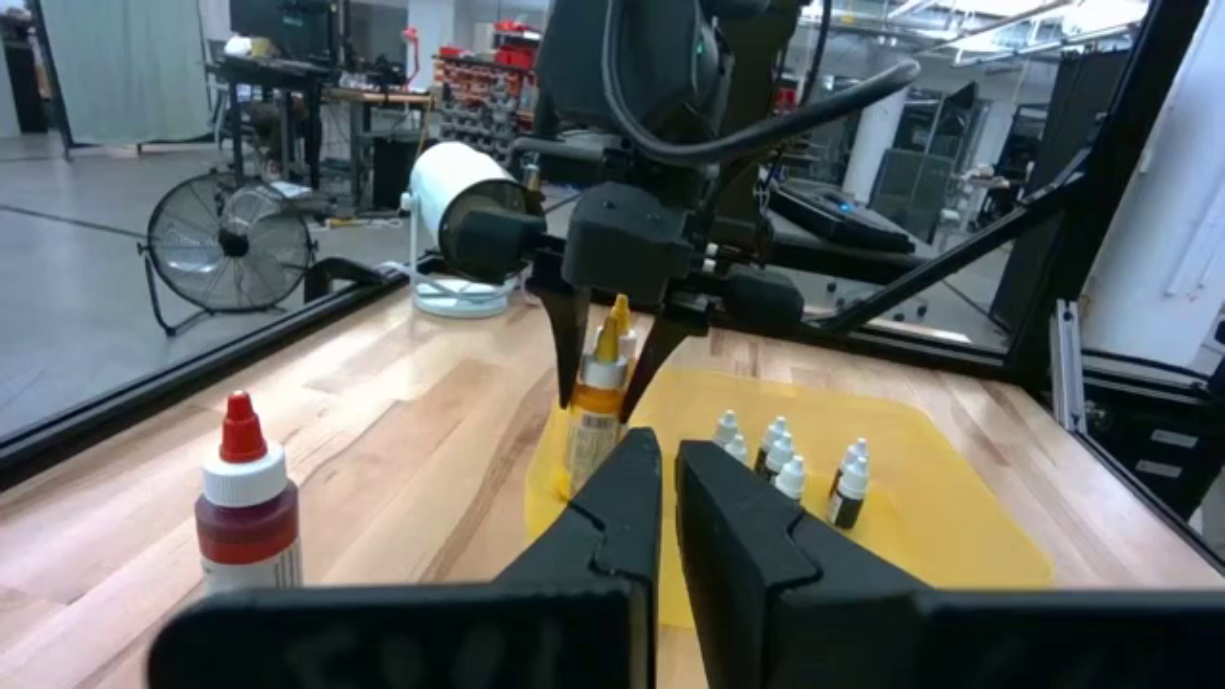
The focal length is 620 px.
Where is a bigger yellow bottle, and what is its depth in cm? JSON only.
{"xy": [594, 437], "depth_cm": 36.3}
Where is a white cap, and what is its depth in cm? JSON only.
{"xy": [793, 469], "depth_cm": 40.4}
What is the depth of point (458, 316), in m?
0.652
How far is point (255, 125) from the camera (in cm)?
337.2
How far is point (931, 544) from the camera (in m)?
0.399
